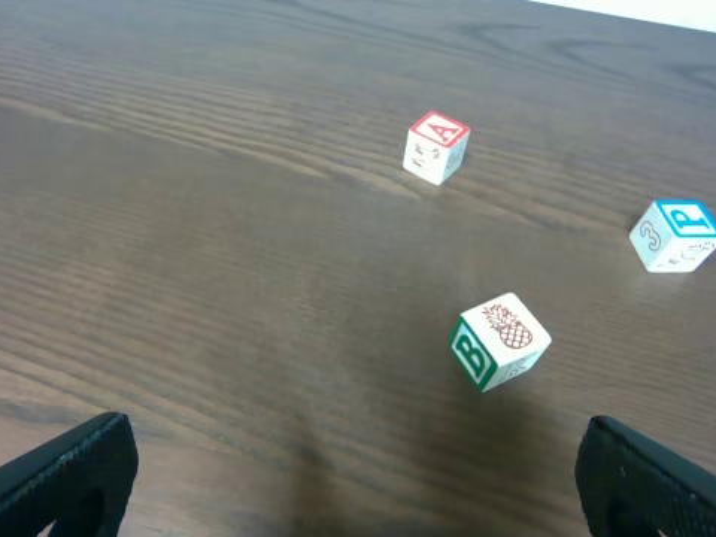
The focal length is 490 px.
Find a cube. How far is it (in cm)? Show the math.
Pixel: (500, 336)
Opposite edges: (462, 363), (532, 317)
Apparent size = √((532 − 462)² + (363 − 317)²) = 84 px
True size ≈ 3.8 cm
Depth = focal length × true size ÷ apparent size = 490 × 3.8 ÷ 84 = 22.2 cm
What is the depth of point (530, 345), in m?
0.210
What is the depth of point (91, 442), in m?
0.081
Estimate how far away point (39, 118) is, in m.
0.335
